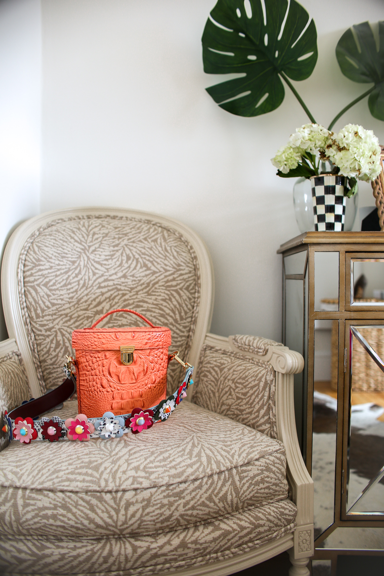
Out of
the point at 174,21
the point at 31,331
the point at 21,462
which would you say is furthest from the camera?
the point at 174,21

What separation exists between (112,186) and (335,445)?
128cm

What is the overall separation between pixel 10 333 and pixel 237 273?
2.98 ft

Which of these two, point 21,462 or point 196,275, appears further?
point 196,275

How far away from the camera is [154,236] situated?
4.26ft

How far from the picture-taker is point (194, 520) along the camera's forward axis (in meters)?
0.70

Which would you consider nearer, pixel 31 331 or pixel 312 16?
pixel 31 331

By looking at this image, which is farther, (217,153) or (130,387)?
(217,153)

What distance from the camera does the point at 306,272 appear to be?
1064 millimetres

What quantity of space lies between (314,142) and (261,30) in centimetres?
60

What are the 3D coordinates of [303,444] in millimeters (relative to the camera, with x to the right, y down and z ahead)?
(354, 495, 1087)

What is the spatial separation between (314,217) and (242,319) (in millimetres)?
560

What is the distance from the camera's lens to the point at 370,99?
4.76ft

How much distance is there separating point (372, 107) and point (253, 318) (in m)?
1.03

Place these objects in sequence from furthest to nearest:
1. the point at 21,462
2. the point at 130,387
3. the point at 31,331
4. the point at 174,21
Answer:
the point at 174,21 → the point at 31,331 → the point at 130,387 → the point at 21,462

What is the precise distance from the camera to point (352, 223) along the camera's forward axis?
125 centimetres

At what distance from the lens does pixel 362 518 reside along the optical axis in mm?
1007

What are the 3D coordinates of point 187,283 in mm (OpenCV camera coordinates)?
(-15, -15, 1274)

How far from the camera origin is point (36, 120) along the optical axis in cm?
144

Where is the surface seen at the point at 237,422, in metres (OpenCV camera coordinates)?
(0.13, 0.38, 0.96)

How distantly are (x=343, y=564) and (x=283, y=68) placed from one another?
1.76m

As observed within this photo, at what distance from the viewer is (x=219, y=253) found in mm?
1503

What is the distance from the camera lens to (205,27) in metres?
1.37
